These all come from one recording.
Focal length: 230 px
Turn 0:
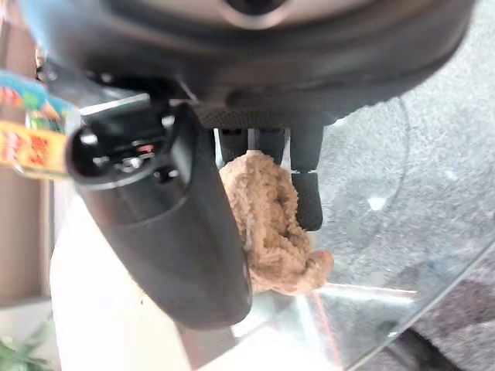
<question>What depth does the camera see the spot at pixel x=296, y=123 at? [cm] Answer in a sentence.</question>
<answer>The picture puts the spot at pixel x=296, y=123 at a depth of 7.9 cm.</answer>
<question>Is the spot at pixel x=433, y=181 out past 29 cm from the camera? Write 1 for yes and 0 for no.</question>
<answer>1</answer>
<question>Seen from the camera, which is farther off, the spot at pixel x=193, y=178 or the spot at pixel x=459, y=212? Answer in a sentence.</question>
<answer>Between the spot at pixel x=193, y=178 and the spot at pixel x=459, y=212, the greater distance from the camera belongs to the spot at pixel x=459, y=212.</answer>
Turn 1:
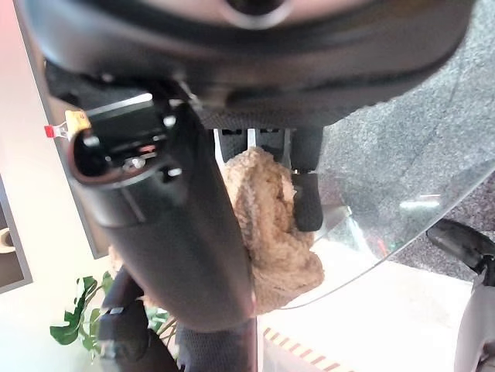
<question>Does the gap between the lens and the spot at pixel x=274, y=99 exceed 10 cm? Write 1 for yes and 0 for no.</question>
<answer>0</answer>
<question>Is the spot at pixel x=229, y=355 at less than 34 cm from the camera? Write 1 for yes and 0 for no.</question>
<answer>1</answer>
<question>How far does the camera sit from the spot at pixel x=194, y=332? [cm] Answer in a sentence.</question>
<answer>The spot at pixel x=194, y=332 is at a depth of 19.6 cm.</answer>
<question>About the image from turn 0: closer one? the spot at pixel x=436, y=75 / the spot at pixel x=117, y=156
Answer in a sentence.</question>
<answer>The spot at pixel x=436, y=75 and the spot at pixel x=117, y=156 differ in depth, and the closer of them is the spot at pixel x=117, y=156.</answer>
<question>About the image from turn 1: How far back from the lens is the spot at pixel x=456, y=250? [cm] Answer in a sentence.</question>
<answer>The depth of the spot at pixel x=456, y=250 is 51.7 cm.</answer>
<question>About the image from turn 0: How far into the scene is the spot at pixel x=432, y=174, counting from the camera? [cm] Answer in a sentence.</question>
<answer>The range from the camera to the spot at pixel x=432, y=174 is 42.7 cm.</answer>
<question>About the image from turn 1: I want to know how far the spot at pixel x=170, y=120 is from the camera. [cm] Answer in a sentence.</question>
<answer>The depth of the spot at pixel x=170, y=120 is 5.6 cm.</answer>
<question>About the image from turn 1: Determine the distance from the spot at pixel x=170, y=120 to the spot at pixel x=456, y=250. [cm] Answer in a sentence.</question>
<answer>The actual distance between the spot at pixel x=170, y=120 and the spot at pixel x=456, y=250 is close to 68.6 cm.</answer>
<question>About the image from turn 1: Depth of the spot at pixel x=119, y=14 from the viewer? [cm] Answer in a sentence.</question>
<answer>The distance from the camera to the spot at pixel x=119, y=14 comes out to 3.9 cm.</answer>
